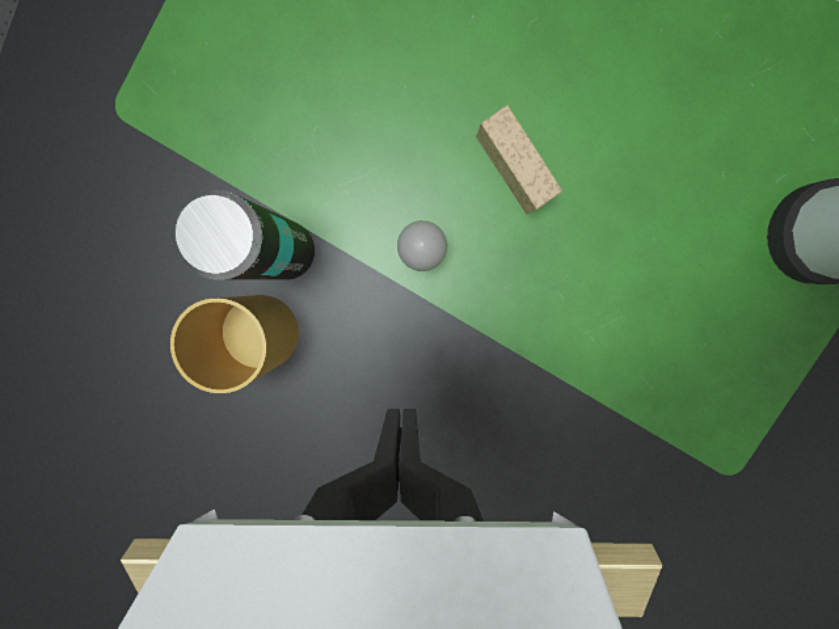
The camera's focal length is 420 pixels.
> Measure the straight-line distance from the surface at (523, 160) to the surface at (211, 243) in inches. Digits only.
9.5
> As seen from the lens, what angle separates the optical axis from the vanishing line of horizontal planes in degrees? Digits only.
85
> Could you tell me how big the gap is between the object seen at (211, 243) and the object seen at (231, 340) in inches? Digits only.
0.7
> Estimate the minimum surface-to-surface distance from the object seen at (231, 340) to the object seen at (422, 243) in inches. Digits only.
4.3
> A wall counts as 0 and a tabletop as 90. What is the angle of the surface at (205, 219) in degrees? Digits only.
90
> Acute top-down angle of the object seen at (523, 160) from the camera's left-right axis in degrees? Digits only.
56
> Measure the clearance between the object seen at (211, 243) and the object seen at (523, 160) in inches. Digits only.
6.7
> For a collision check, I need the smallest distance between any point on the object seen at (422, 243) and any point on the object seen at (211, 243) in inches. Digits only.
2.9
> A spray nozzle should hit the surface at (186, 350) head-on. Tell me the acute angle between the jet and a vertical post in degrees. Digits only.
90
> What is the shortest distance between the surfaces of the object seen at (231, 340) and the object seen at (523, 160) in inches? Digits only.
8.8
